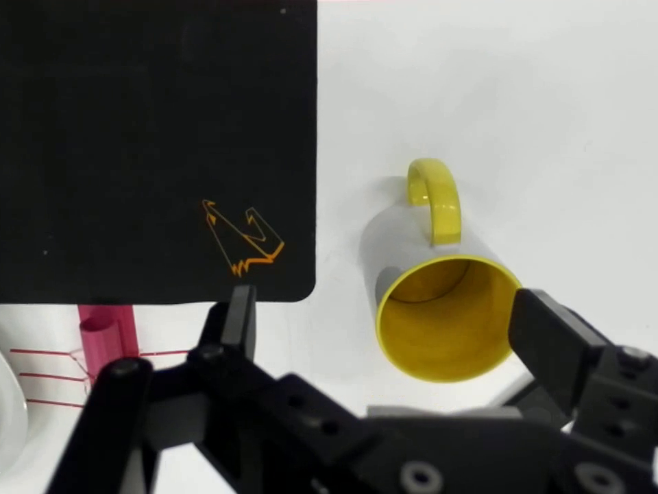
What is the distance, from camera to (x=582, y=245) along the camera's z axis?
352 millimetres

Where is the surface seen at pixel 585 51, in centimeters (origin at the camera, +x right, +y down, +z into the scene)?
(15.5, -11.9, 30.0)

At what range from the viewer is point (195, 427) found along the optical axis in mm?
109

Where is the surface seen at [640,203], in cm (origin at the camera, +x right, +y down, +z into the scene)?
(21.2, -3.0, 34.1)

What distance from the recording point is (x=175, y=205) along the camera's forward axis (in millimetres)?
324

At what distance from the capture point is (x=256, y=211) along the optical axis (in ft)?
1.082

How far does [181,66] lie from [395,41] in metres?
0.134

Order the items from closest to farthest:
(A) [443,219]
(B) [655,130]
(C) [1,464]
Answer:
(A) [443,219], (B) [655,130], (C) [1,464]

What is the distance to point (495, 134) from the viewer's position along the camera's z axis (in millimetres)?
317

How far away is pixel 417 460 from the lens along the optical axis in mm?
75

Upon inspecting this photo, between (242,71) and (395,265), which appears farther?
(242,71)

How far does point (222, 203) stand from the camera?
0.325 m

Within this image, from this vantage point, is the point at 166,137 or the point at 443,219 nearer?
the point at 443,219

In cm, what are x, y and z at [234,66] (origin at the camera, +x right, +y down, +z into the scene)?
(-6.0, -11.4, 29.0)

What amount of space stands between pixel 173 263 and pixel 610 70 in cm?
31.5

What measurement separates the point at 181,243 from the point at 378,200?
5.72 inches

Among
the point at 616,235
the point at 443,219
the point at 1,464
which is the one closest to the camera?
the point at 443,219

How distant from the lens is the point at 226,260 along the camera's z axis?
0.343 m

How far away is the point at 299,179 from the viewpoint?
1.056 ft

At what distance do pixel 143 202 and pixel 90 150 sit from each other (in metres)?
0.048

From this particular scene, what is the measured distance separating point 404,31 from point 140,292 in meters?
0.260

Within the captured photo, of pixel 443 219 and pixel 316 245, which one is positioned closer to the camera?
pixel 443 219
